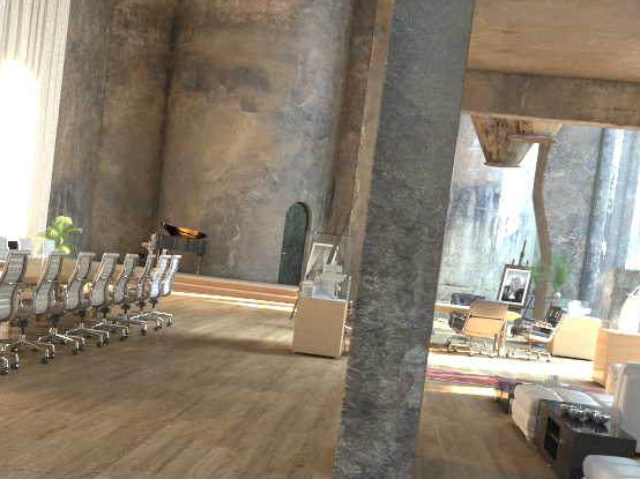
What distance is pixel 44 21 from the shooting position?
72.8 feet

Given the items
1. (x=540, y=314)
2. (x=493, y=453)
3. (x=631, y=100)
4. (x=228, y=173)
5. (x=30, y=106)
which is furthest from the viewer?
(x=228, y=173)

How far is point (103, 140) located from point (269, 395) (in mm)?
20190

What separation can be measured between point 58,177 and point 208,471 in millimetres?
20163

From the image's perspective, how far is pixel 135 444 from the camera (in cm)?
599

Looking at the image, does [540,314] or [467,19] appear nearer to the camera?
[467,19]

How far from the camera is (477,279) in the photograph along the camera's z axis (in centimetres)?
2687

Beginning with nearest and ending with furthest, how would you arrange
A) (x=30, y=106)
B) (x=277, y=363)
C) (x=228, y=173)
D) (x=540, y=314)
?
(x=277, y=363)
(x=540, y=314)
(x=30, y=106)
(x=228, y=173)

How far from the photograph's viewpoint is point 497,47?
12.0 m

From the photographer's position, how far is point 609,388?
10.6 metres

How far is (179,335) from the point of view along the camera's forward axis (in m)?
13.2

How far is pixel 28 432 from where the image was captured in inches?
234

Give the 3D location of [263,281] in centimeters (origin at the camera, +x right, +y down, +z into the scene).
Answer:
(-151, 113, 2729)

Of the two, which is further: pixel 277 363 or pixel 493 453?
pixel 277 363

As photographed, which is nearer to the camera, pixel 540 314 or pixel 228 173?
pixel 540 314

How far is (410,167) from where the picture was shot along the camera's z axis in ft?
19.0

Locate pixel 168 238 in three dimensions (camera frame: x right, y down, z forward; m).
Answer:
(-3.87, -0.03, 25.71)

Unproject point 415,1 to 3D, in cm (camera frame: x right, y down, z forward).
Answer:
(52, -131, 583)

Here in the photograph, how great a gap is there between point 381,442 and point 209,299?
1664 cm

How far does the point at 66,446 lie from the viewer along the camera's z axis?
5.70 meters

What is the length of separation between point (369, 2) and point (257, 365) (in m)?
19.9

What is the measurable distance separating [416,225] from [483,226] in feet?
70.3

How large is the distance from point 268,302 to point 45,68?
289 inches
